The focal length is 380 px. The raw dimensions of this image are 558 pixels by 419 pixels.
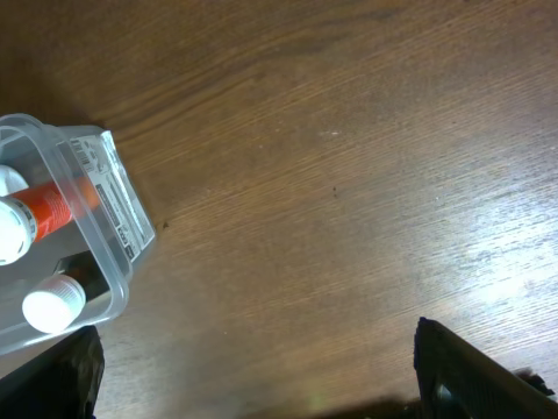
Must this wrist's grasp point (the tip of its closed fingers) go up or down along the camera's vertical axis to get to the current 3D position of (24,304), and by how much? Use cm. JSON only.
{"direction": "down", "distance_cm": 2.1}

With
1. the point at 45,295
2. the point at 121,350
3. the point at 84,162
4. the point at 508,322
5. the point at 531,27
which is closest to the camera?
the point at 45,295

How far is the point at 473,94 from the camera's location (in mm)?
276

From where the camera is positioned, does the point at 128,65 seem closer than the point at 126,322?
Yes

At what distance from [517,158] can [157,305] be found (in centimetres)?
31.2

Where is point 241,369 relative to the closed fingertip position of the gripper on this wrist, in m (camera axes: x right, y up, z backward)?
(-0.026, -0.115, -0.255)

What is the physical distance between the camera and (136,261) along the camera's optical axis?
0.267 metres

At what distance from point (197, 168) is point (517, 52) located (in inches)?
9.41

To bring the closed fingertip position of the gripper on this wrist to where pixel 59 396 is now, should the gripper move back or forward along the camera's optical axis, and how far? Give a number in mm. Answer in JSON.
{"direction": "back", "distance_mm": 33}

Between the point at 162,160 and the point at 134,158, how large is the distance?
2.3cm

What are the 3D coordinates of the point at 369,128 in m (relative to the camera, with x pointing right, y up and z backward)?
(0.066, 0.060, -0.285)

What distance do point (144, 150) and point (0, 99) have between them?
0.127 meters

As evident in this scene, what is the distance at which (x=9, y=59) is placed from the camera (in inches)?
10.88

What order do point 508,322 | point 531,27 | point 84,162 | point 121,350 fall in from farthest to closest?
point 121,350 > point 508,322 > point 531,27 > point 84,162

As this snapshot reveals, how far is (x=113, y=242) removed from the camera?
238 millimetres

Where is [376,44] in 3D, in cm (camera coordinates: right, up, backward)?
(6.7, 11.4, -26.8)

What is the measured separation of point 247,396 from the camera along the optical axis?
358 millimetres

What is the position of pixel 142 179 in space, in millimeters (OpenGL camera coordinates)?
(-112, 24, -300)

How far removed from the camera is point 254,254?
316 millimetres

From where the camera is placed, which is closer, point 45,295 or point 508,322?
point 45,295

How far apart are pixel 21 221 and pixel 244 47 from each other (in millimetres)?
187

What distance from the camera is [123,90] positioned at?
28.1 cm

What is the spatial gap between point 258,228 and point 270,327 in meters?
0.093

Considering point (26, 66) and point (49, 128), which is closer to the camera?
point (49, 128)

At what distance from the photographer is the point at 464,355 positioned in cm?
7.6

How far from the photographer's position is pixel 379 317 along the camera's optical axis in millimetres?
329

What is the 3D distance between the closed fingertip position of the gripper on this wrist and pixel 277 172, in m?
0.211
